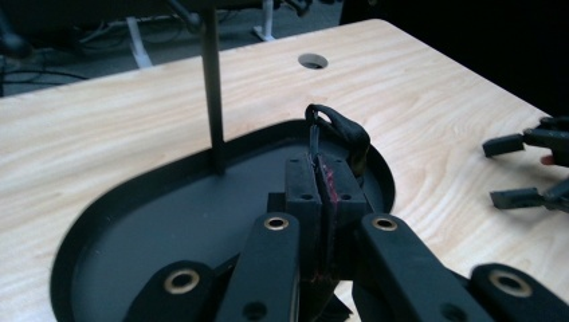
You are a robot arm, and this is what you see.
closer one? the shallow black oval tray at (168, 222) / the surface at (200, 124)
A: the surface at (200, 124)
B: the shallow black oval tray at (168, 222)
B: the shallow black oval tray at (168, 222)

How far into the scene is the surface at (340, 192), counting from the camera?
A: 43mm
B: 85mm
C: 166mm
B: 85mm

How far from the camera would you say the surface at (134, 172) is?
A: 297mm
B: 542mm
A: 297mm

